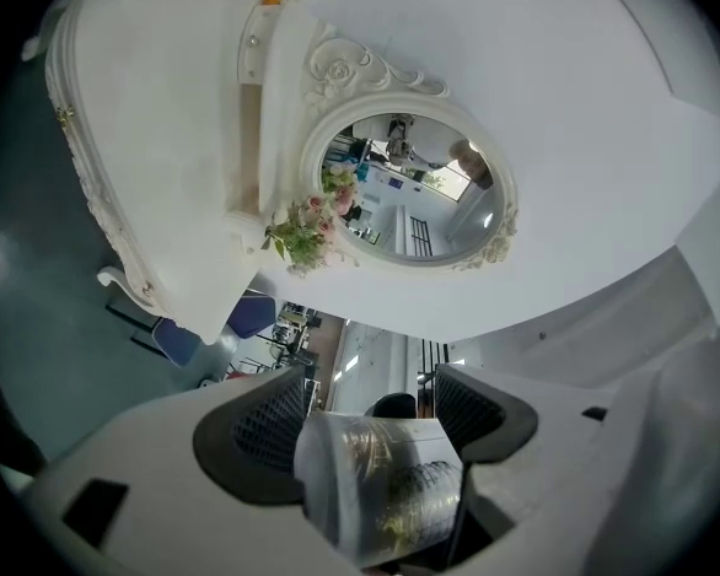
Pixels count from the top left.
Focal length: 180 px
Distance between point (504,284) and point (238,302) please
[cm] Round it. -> 123 cm.
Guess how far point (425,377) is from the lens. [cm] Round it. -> 331 cm.
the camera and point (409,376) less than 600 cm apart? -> Yep.
